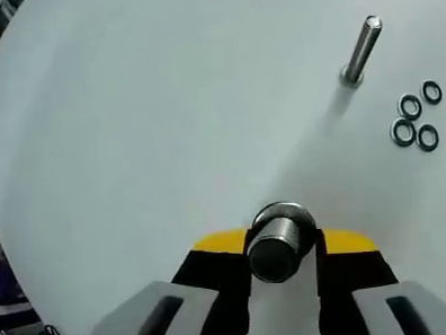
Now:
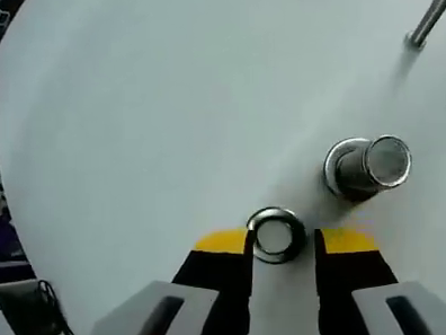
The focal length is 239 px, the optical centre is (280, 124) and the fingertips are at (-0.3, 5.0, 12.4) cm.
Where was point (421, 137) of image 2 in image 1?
[372, 175]
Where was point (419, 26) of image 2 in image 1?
[351, 62]
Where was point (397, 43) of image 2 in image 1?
[334, 76]
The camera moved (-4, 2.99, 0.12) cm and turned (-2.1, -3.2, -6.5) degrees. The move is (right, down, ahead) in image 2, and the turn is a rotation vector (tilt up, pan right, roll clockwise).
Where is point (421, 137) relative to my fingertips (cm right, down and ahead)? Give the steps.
In image 1: (372, 175)
Lens distortion: too large to triangulate
Estimated depth ≈ 13.9 cm
Right of the camera ≈ 9.4 cm
Down from the camera ≈ 0.8 cm
Offset = (right, down, depth) - fingertips = (9.4, 0.8, 13.9) - (-0.3, 5.0, 12.4) = (9.7, -4.2, 1.5) cm
Between the fingers? no
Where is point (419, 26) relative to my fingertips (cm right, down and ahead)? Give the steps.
In image 1: (351, 62)
Lens distortion: too large to triangulate
Estimated depth ≈ 13.6 cm
Right of the camera ≈ 9.7 cm
Down from the camera ≈ -6.8 cm
Offset = (right, down, depth) - fingertips = (9.7, -6.8, 13.6) - (-0.3, 5.0, 12.4) = (10.0, -11.8, 1.2) cm
Between the fingers? no
